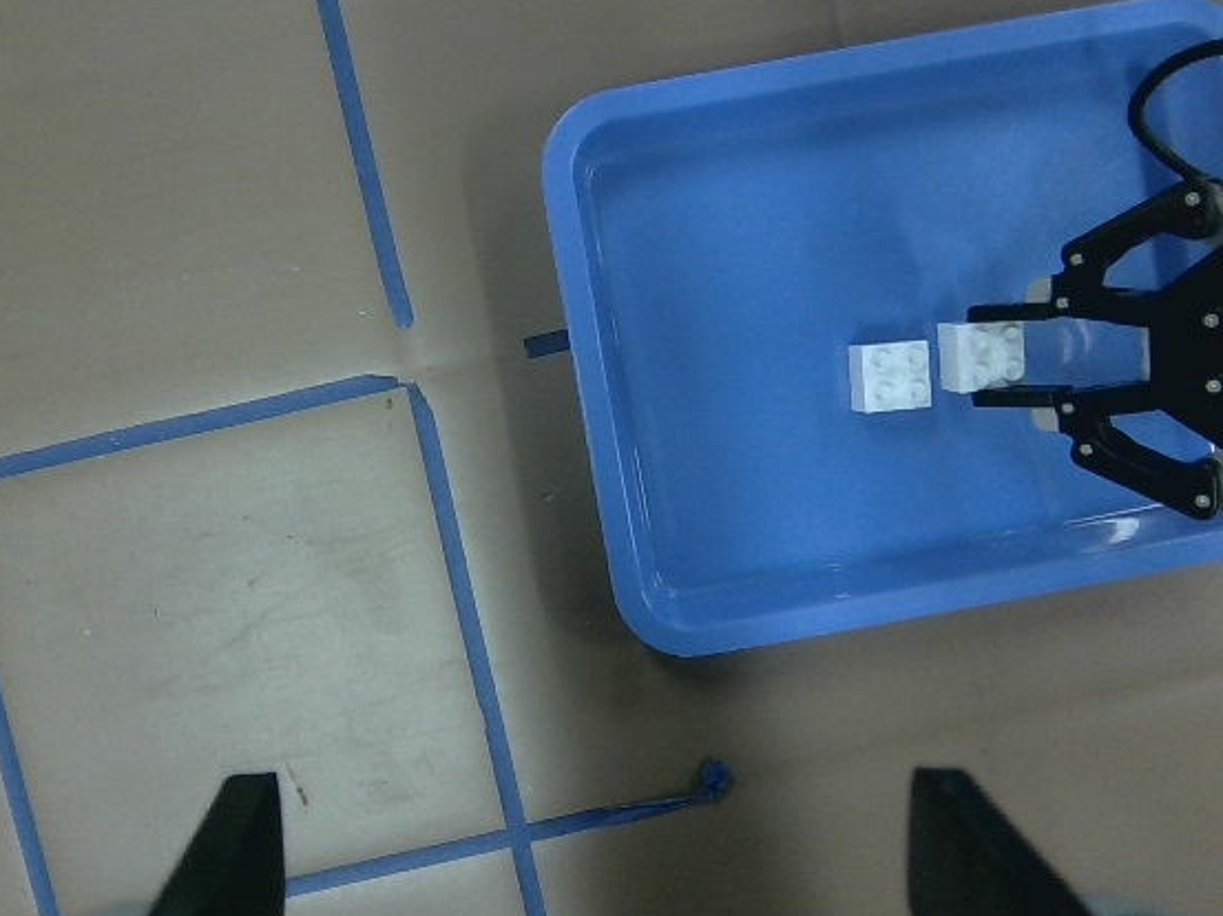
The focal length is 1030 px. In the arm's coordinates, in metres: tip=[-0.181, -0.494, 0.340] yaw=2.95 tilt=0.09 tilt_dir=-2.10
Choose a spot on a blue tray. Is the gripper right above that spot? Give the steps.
Blue tray: pixel (759, 220)
Where the gripper would land: (532, 509)
Error right in the picture ≈ 0.114 m
Error up in the picture ≈ 0.139 m
Picture right, in the arm's axes = (cos(yaw), sin(yaw)) = (cos(2.95), sin(2.95)) = (-0.982, 0.190)
Picture up, in the arm's axes = (-sin(yaw), cos(yaw)) = (-0.190, -0.982)
Move = error right * picture right + error up * picture up = 0.114 * (-0.982, 0.190) + 0.139 * (-0.190, -0.982) = (-0.138, -0.115) m
Target = tip + move = (-0.181, -0.494) + (-0.138, -0.115) = (-0.319, -0.609) m
Length of the move = sqrt((-0.138)^2 + (-0.115)^2) = 0.180 m
Lined up (within 0.02 m)? 0.180 >= 0.02, so no
